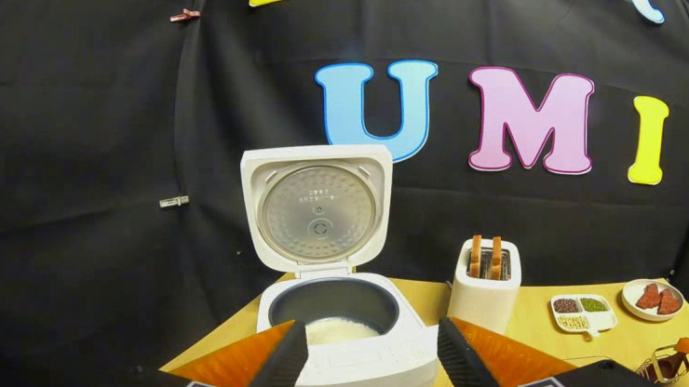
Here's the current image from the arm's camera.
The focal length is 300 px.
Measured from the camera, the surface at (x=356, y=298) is 51 centimetres away.
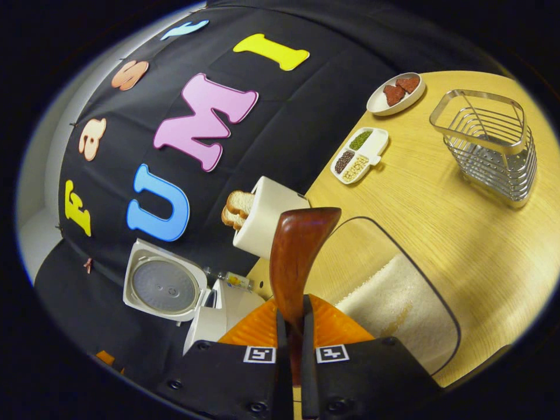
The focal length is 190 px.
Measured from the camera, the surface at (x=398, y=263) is 19 centimetres away.
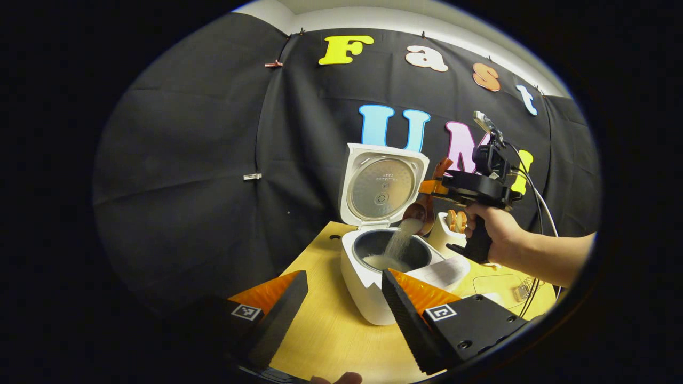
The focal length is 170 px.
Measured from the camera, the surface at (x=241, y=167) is 70 centimetres away.
